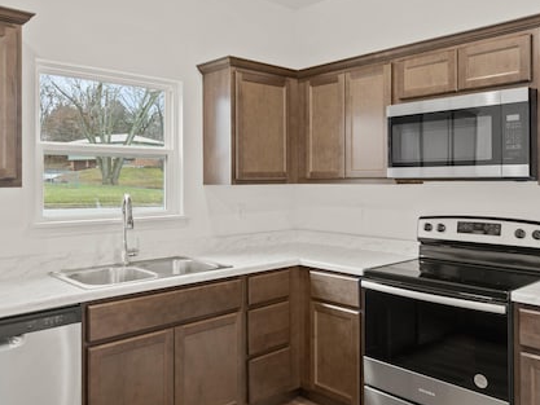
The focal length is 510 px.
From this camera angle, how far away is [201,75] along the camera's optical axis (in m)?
3.44

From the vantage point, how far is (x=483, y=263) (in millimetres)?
2916

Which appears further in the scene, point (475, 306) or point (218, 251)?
point (218, 251)

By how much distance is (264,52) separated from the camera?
12.7 feet

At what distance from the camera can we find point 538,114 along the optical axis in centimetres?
246

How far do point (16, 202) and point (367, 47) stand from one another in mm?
2482

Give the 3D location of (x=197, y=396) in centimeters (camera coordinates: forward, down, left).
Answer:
(275, 102, 38)

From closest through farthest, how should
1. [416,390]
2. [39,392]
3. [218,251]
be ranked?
1. [39,392]
2. [416,390]
3. [218,251]

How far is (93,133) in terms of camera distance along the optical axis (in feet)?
9.96

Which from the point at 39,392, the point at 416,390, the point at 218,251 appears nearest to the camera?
the point at 39,392

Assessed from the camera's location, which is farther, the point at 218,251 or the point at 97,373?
the point at 218,251

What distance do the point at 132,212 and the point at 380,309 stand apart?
154 cm

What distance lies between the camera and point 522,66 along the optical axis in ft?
8.19

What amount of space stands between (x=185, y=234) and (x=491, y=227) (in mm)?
1873

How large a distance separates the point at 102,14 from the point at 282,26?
5.05 feet

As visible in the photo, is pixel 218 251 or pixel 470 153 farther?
pixel 218 251

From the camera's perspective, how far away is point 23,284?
8.18 ft

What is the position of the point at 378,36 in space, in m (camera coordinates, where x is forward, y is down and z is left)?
(3.54, -1.16, -0.76)

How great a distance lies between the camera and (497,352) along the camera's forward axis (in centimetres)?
232

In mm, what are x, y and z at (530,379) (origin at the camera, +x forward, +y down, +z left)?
(2229, 753, -1108)

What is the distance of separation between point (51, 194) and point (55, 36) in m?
0.87

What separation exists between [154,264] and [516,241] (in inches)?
81.1

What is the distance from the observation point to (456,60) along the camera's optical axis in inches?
108
